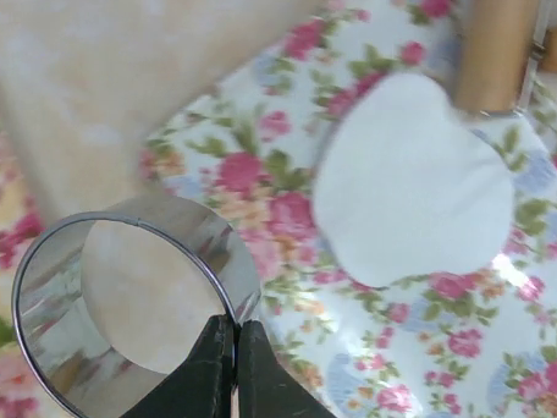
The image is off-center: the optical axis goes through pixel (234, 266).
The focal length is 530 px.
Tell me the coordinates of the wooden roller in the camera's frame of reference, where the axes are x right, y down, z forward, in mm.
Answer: (137, -121, 267)
